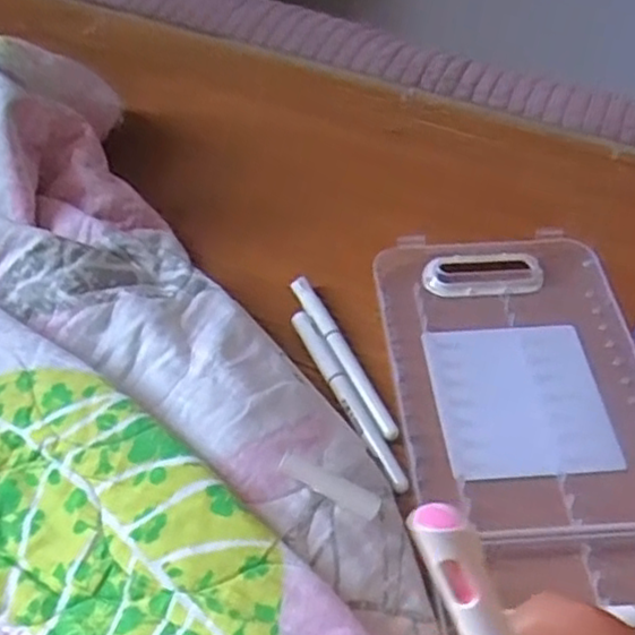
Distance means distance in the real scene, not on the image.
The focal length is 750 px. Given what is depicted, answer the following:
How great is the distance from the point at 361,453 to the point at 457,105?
346 mm

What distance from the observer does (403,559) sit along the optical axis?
0.365 metres

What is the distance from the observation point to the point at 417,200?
577mm

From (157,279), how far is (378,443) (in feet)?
0.567

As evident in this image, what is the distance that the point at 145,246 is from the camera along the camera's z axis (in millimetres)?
481

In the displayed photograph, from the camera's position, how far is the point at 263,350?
1.428 ft

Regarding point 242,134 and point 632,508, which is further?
point 242,134

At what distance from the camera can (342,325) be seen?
48.9cm

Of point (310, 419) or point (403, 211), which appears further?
point (403, 211)

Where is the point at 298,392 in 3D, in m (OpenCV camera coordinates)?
(-0.011, 0.043, 0.425)

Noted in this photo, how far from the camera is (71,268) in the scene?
445 mm

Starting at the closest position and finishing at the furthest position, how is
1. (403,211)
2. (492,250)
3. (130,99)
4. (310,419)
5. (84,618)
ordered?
(84,618)
(310,419)
(492,250)
(403,211)
(130,99)

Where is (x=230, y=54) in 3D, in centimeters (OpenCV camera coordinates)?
(-7.5, -22.6, 66.4)

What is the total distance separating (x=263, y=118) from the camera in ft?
1.990

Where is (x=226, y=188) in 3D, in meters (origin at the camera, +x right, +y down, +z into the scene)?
(-0.068, -0.098, 0.578)

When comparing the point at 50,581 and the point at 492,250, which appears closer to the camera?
the point at 50,581

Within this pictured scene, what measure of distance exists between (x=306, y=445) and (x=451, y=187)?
277 millimetres

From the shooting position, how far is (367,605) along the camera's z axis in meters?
0.339

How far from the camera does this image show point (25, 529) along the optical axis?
13.65 inches

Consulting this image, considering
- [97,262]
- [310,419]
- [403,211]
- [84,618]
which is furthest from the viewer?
[403,211]

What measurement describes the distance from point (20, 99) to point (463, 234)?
1.023 feet

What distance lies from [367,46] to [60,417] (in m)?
0.470

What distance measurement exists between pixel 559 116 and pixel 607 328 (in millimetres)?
214
